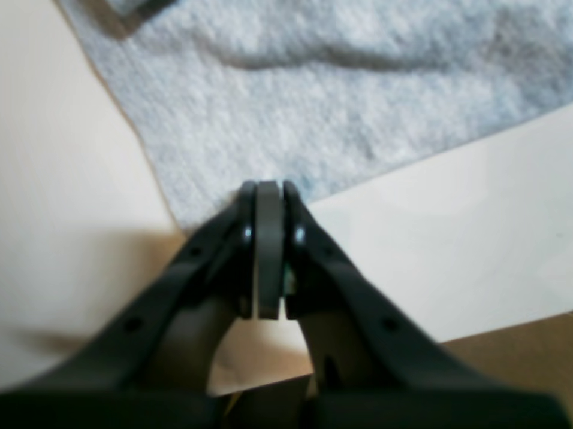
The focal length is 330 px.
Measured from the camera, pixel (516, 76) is 9.6 cm away.
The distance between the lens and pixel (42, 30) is 13.3 cm.
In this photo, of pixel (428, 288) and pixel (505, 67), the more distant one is pixel (428, 288).
